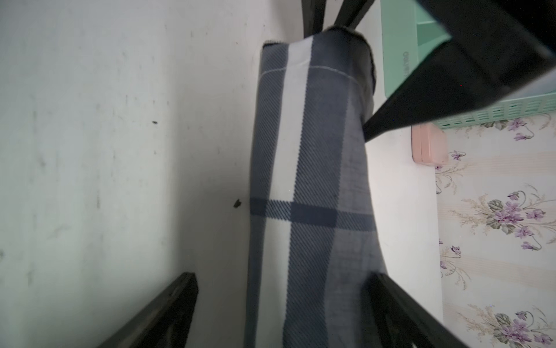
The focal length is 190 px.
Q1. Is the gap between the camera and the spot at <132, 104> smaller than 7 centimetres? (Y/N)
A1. N.

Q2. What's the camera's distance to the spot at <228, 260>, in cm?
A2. Close to 11.3 centimetres.

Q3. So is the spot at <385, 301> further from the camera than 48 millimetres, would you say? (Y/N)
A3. Y.

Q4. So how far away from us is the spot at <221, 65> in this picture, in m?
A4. Depth: 0.117 metres.

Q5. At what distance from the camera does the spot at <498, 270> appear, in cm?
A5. 43.6 centimetres, roughly.

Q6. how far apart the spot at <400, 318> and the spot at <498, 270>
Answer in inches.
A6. Around 23.8 inches, point to point.

